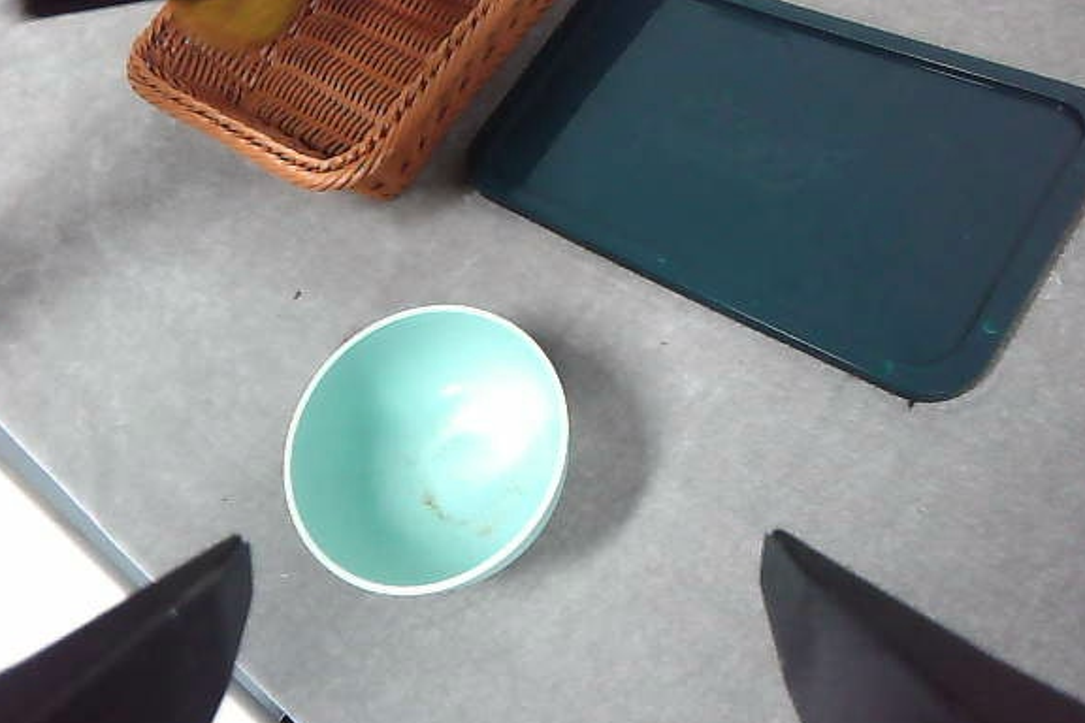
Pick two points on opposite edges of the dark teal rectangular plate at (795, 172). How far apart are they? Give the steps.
Real size: about 27.0 cm
Edge pixels: (550, 36), (1050, 269)
Size in the image = sqrt((1050 - 550)^2 + (269 - 36)^2) = 552 px
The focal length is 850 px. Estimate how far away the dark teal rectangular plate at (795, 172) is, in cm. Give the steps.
Depth = focal length * real size / size in the image = 850 * 27.0 / 552 = 41.6 cm
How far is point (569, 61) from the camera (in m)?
0.461
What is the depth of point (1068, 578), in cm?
30.5
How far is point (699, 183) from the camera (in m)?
0.408
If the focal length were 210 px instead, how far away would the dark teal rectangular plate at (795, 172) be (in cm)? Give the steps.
Depth = focal length * real size / size in the image = 210 * 27.0 / 552 = 10.3 cm
